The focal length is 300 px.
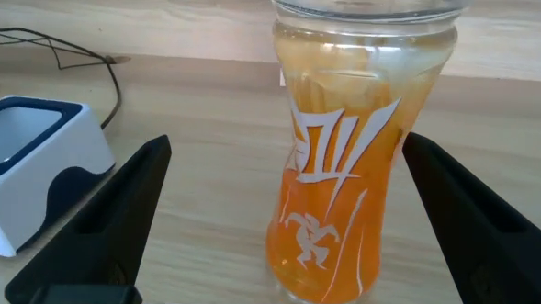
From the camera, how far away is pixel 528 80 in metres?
0.445

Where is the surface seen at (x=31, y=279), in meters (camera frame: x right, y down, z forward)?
(-0.050, 0.027, 0.062)

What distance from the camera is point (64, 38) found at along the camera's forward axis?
59.5 centimetres

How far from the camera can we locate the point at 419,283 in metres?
0.189

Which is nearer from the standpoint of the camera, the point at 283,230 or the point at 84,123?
the point at 283,230

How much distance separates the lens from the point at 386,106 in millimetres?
96

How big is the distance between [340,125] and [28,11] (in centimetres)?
73.3

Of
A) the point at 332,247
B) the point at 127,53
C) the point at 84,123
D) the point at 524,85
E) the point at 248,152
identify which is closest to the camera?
the point at 332,247

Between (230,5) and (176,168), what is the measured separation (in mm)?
331

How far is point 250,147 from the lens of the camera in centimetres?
31.7

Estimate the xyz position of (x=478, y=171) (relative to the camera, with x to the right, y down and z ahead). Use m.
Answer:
(0.194, 0.018, 0.282)

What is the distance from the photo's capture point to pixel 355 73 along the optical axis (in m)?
0.090

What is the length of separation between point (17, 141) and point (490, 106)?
504 millimetres

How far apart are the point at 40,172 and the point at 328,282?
211 mm

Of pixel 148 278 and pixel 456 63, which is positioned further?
pixel 456 63

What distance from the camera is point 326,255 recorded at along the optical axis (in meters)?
0.144

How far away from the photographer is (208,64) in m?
0.537

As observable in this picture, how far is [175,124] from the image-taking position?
363 mm

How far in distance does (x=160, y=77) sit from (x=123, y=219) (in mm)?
467

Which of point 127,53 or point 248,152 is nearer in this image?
point 248,152

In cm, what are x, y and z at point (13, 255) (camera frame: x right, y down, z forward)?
(-17.7, 7.1, 20.3)

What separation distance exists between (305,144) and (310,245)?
2.31 inches

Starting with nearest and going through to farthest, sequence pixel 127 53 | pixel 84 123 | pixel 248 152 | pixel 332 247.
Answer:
1. pixel 332 247
2. pixel 84 123
3. pixel 248 152
4. pixel 127 53
